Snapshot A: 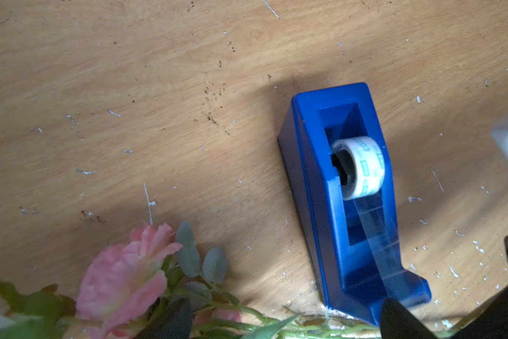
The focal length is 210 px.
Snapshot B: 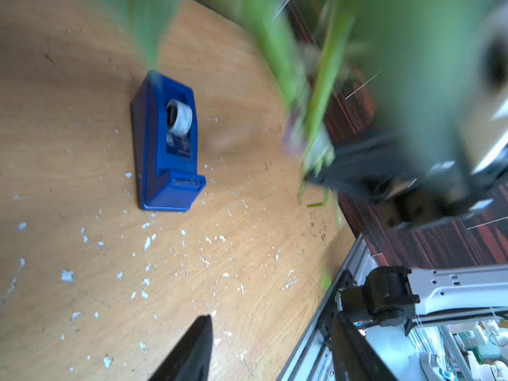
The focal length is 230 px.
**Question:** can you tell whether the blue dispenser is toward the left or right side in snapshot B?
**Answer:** Left.

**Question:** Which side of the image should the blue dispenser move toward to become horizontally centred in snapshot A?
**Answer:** Left.

